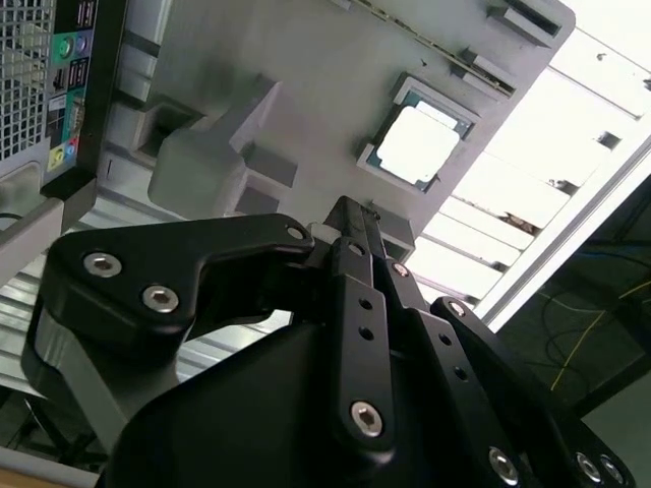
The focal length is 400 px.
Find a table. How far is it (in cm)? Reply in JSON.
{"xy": [570, 133], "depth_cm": 27.3}
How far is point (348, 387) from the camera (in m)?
0.068
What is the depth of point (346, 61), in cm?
24.9
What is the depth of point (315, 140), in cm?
27.6
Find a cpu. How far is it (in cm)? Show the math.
Pixel: (419, 142)
Edges: (398, 176), (439, 111)
Apparent span = √((439 - 398)² + (176 - 111)²) = 77 px
Physical span ≈ 4.8 cm
Depth = focal length · physical span / apparent span = 400 · 4.8 / 77 = 24.9 cm
